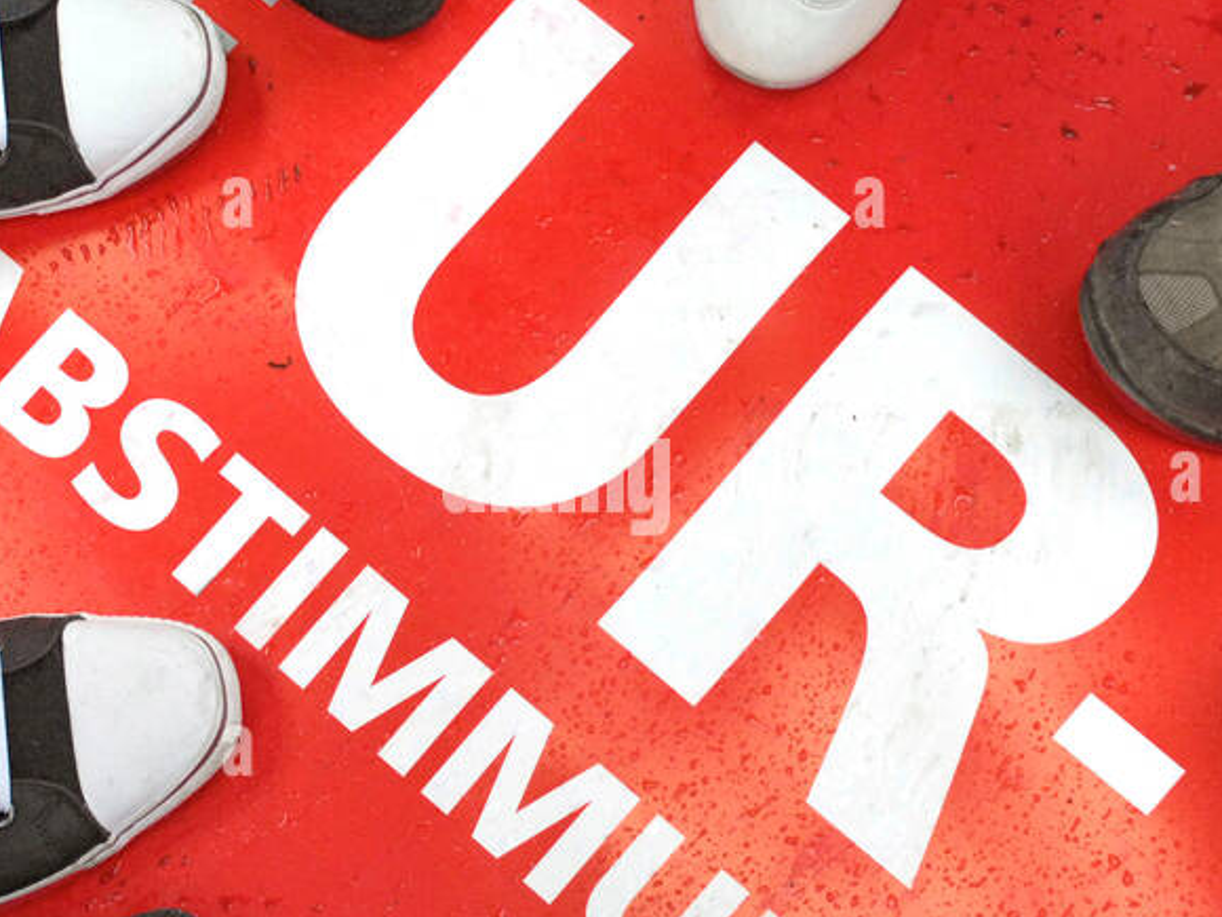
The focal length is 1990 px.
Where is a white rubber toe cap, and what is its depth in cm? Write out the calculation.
Pixel: (146, 715)
Edges: (125, 844), (148, 620)
Apparent span = √((148 − 125)² + (844 − 620)²) = 225 px
Real span ≈ 9.5 cm
Depth = focal length × real span / apparent span = 1990 × 9.5 / 225 = 84.0 cm
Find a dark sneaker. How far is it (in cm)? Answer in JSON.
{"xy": [1, 766], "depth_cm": 82.6}
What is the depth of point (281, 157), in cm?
90.3
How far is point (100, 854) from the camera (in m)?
0.855
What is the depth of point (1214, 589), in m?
0.869
